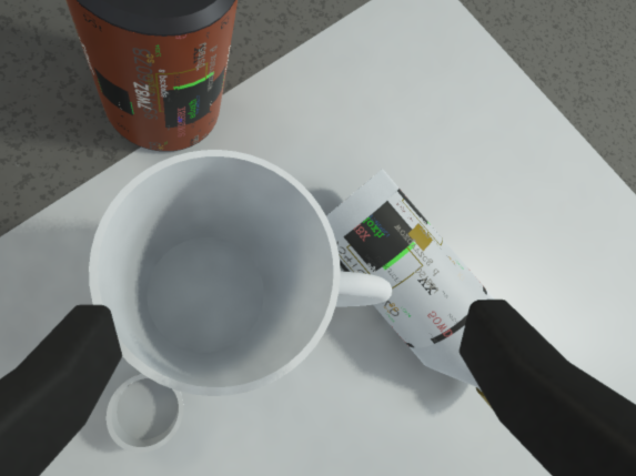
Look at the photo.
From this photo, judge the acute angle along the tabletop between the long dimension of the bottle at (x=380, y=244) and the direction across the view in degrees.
47°
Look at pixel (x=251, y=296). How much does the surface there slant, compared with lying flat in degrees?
0°
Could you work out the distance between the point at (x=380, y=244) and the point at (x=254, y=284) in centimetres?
8.0 centimeters
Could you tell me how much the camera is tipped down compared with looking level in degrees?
66°
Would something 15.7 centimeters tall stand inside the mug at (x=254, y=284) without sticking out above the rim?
no
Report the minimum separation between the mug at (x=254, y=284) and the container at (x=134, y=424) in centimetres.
1.1 centimeters
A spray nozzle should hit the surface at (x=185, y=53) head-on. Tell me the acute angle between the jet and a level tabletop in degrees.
0°
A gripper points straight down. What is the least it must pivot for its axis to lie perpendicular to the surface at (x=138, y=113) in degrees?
90°
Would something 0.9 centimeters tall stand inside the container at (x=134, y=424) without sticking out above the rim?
yes
